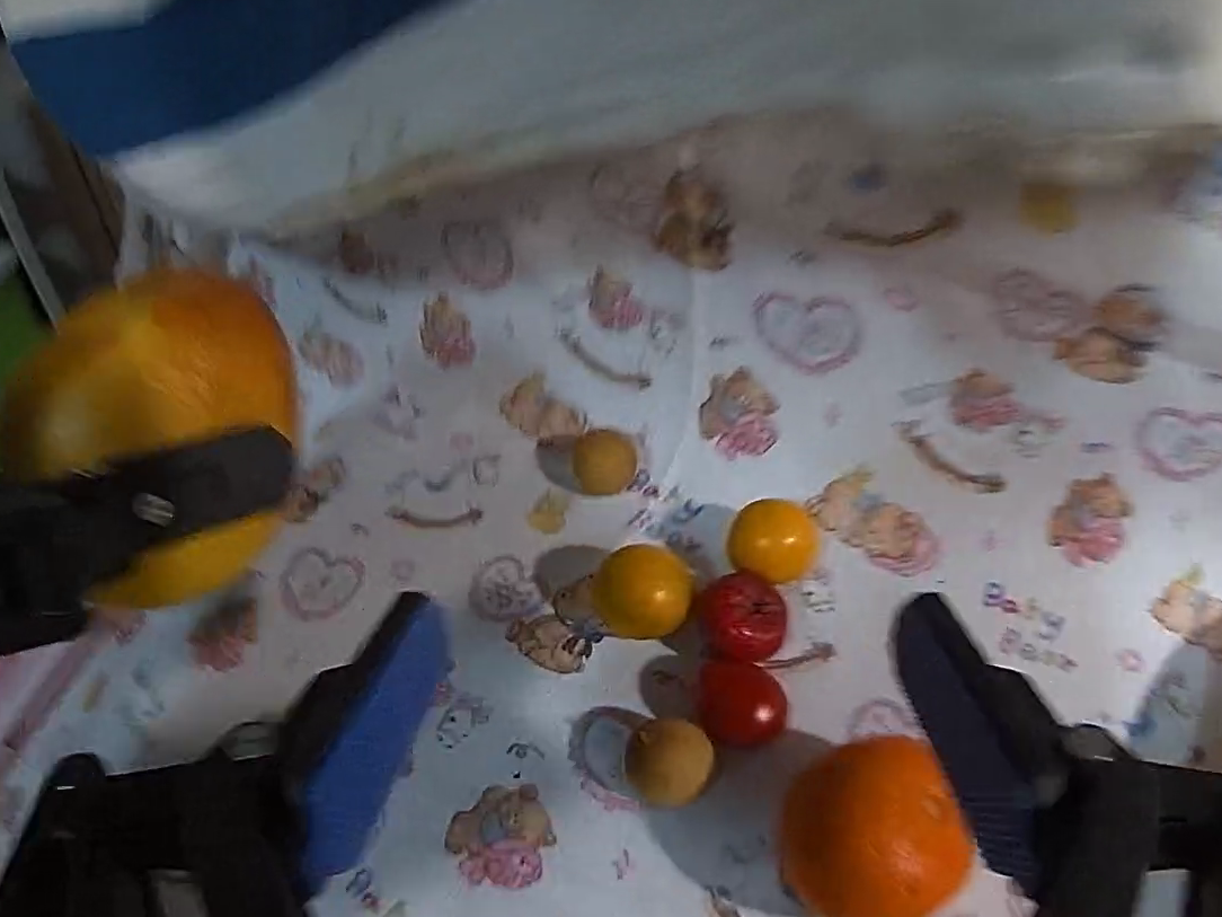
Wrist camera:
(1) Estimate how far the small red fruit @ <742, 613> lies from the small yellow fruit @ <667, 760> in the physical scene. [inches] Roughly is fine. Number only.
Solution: 2
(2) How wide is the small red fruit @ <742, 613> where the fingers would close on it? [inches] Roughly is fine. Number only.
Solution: 1
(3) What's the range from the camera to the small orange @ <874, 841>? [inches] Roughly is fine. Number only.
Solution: 5
